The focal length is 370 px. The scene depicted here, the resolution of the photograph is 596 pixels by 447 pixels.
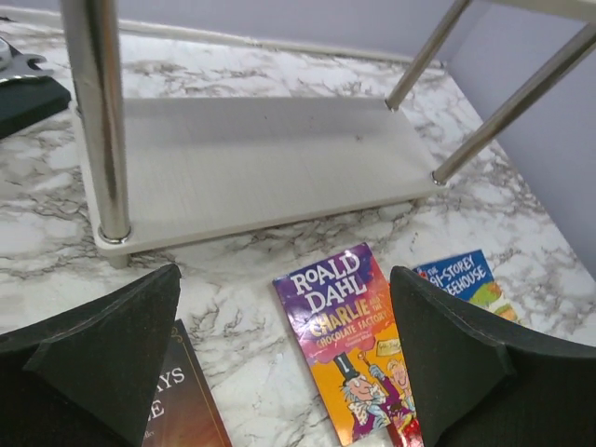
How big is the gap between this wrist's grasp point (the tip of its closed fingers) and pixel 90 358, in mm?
78

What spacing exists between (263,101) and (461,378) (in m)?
0.498

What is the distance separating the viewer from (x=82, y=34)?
0.181 metres

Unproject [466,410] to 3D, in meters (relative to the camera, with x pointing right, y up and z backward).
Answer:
(0.038, -0.041, -0.082)

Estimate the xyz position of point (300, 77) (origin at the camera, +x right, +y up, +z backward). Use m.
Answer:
(-0.002, 0.286, -0.693)

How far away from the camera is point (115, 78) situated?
20.9 centimetres

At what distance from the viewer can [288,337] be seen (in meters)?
0.427

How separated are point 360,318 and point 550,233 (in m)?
0.533

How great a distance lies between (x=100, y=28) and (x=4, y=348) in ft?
0.569

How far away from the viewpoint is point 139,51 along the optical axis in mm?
577

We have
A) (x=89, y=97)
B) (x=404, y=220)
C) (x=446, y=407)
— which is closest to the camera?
(x=446, y=407)

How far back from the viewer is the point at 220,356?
39.0 cm

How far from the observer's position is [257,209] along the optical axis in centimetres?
42.5

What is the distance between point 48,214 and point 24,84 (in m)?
0.182

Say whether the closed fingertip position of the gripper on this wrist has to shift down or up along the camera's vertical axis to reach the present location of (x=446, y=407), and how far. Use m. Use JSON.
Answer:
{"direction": "down", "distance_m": 0.027}

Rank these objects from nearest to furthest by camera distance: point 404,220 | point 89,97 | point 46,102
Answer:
1. point 89,97
2. point 46,102
3. point 404,220

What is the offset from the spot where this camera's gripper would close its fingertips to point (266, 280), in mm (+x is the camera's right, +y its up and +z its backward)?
(-36, -47, -305)

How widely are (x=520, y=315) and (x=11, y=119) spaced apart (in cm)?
75.6

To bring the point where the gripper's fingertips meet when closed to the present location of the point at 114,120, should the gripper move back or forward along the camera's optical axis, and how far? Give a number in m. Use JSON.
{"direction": "forward", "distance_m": 0.084}

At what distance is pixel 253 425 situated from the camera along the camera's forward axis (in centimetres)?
36.8

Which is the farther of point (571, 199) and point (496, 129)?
point (571, 199)

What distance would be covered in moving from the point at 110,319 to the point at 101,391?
0.69 inches

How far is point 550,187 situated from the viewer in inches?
30.50

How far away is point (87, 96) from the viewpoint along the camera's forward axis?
0.211 metres

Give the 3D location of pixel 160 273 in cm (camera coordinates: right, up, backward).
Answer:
(-5.1, -1.6, -13.3)

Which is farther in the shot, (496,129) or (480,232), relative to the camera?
(480,232)

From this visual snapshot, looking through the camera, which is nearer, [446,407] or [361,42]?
[446,407]
